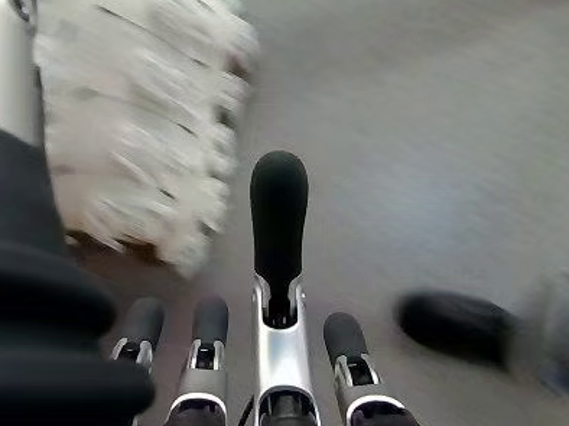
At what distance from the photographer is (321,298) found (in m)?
0.55

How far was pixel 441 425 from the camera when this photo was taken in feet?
1.69

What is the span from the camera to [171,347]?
0.59 meters

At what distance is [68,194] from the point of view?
42.2cm

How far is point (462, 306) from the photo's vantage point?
0.52 m

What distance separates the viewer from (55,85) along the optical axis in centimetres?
36.3

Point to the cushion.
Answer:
(137,85)

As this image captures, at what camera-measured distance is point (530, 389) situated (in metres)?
0.51
